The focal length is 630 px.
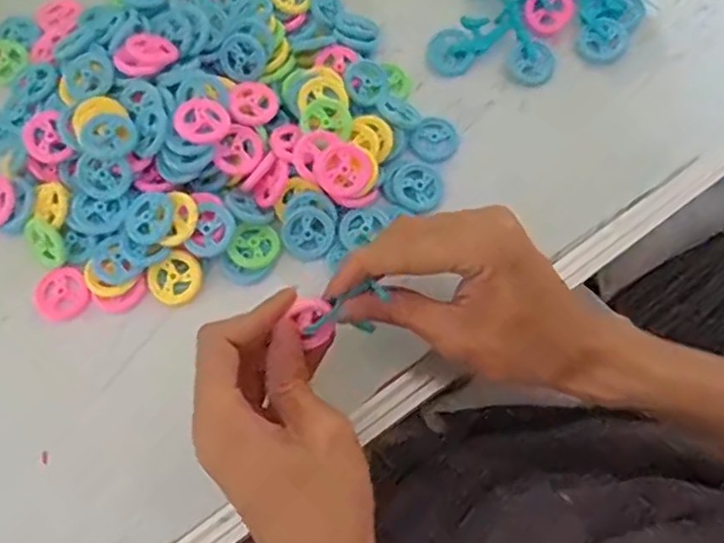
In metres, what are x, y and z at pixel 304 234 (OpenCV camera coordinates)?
(-0.033, -0.021, 0.356)

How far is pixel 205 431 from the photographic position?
0.833 feet

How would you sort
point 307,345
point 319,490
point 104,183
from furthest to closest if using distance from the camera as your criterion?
point 104,183
point 307,345
point 319,490

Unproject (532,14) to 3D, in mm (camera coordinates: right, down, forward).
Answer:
(109, -165, 406)

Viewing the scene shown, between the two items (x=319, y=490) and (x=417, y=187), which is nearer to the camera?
(x=319, y=490)

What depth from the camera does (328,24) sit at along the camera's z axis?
0.40 metres

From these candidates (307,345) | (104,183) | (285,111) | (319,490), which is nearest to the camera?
(319,490)

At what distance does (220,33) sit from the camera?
0.37 m

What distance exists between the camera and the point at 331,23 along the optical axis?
39.9 centimetres

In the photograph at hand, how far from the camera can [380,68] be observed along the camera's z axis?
15.27 inches

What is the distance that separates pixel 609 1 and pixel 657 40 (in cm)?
4.0

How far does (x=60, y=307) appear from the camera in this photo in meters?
0.34

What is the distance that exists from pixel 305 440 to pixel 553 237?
0.25m

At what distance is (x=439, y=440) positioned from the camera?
1.222 ft

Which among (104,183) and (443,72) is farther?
(443,72)

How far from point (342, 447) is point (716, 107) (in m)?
0.32

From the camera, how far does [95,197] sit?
0.34m

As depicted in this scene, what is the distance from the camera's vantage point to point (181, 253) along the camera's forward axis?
1.121ft

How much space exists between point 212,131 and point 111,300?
0.11 meters

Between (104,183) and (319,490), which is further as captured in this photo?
(104,183)

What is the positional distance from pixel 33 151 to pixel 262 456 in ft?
0.73

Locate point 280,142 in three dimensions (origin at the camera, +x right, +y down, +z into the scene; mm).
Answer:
(-47, -74, 356)

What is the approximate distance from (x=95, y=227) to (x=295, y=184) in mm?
114
